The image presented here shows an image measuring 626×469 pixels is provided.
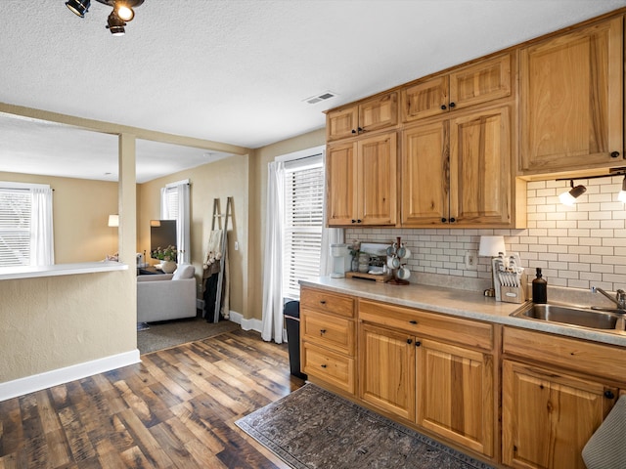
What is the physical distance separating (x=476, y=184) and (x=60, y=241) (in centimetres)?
795

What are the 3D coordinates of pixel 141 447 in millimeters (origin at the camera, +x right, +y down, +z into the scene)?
(-1107, 1372, 2221)

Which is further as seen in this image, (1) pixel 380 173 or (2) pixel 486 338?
(1) pixel 380 173

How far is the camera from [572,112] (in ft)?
6.10

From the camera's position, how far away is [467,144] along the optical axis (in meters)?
2.27

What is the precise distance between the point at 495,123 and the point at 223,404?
2.83 metres

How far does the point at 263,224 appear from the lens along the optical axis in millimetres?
4609

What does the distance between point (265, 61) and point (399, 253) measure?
5.74 ft

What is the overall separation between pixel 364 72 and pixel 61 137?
368cm

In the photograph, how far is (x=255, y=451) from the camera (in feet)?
7.12

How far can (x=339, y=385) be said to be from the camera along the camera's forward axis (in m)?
2.72

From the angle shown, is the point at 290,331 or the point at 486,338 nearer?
the point at 486,338

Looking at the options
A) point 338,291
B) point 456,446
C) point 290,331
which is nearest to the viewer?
point 456,446

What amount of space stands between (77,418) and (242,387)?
1221 millimetres

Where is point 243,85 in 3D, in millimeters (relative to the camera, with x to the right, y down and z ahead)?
(-525, -1120, 2586)

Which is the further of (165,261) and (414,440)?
(165,261)

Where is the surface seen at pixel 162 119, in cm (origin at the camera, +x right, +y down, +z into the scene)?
(-147, -113, 338)

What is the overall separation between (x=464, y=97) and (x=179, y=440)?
296 centimetres

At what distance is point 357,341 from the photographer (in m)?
2.59

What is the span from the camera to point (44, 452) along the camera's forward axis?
2184 millimetres

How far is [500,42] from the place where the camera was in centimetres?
202

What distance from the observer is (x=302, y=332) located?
3.03 meters

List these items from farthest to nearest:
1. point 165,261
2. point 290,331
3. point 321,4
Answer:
point 165,261, point 290,331, point 321,4
